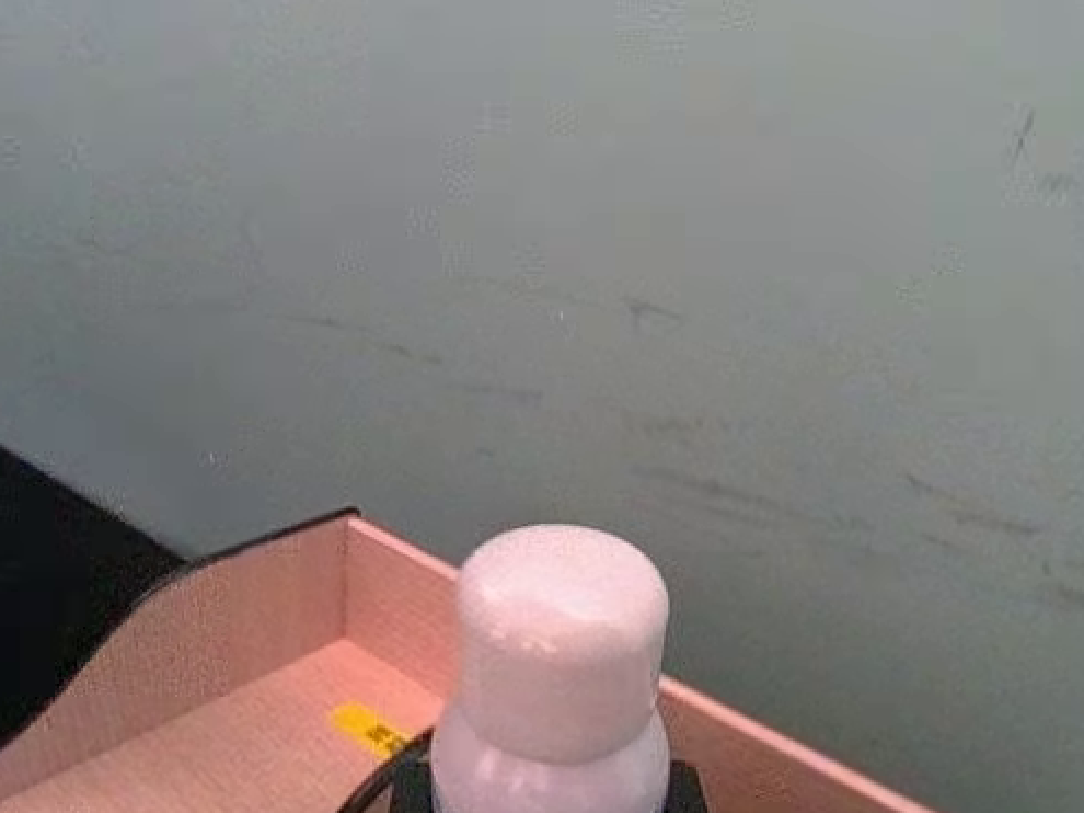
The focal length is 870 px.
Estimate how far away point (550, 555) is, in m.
0.130
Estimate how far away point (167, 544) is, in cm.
58.3
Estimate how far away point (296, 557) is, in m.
0.313
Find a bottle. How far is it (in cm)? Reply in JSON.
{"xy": [555, 706], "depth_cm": 12.3}
